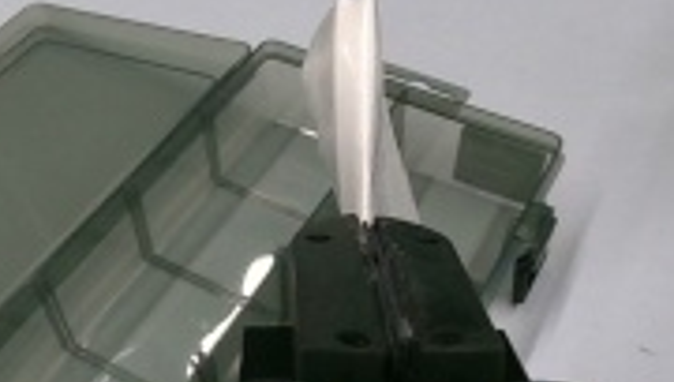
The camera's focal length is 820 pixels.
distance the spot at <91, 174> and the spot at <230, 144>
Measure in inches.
2.4 inches
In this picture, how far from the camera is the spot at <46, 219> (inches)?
12.9 inches
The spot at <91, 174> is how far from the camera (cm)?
34.6 centimetres
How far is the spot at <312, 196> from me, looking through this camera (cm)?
34.3 centimetres
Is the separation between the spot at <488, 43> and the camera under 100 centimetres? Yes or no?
Yes
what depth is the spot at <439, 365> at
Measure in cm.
8.2 centimetres
